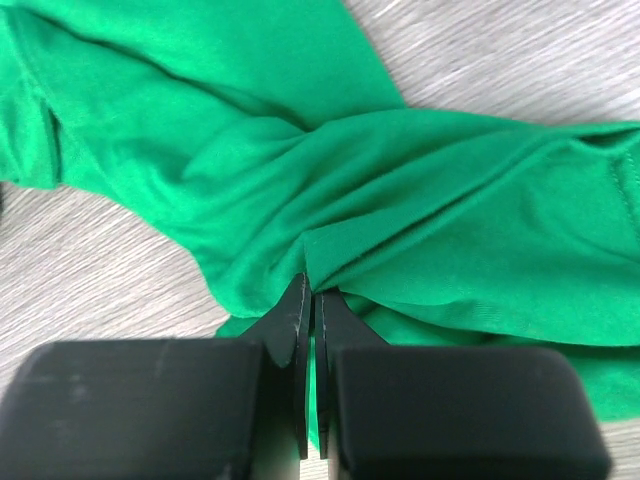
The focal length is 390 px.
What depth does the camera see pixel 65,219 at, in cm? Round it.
around 23 cm
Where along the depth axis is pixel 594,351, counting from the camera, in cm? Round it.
around 14 cm
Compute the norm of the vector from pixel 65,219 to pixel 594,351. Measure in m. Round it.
around 0.27 m
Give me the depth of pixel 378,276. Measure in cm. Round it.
around 15 cm
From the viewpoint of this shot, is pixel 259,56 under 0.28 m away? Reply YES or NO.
YES
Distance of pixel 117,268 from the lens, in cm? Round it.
around 23 cm
